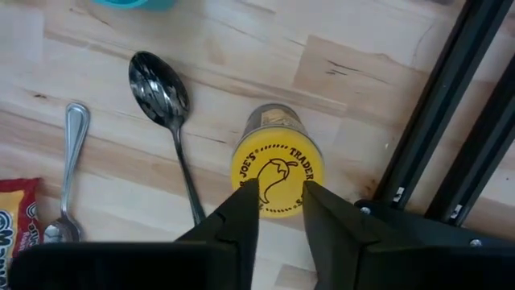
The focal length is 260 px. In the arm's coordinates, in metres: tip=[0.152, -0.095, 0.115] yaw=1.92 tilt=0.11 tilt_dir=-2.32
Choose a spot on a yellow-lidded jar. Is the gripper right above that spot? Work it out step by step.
Yellow-lidded jar: at (278, 171)
Going straight down, the gripper lands at: (281, 171)
Offset right in the picture ≈ -0.001 m
Offset up in the picture ≈ -0.001 m
Picture right, in the arm's axes = (cos(yaw), sin(yaw)) = (cos(1.92), sin(1.92)) = (-0.342, 0.940)
Picture up, in the arm's axes = (-sin(yaw), cos(yaw)) = (-0.940, -0.342)
Move = offset right × picture right + offset up × picture up = -0.001 × (-0.342, 0.940) + (-0.001) × (-0.940, -0.342) = (0.001, -0.001) m
Goal = tip + move = (0.152, -0.095) + (0.001, -0.001) = (0.153, -0.096) m
Length of the move = √(0.001² + (-0.001)²) = 0.001 m
Lined up (within 0.02 m)? 0.001 < 0.02, so yes
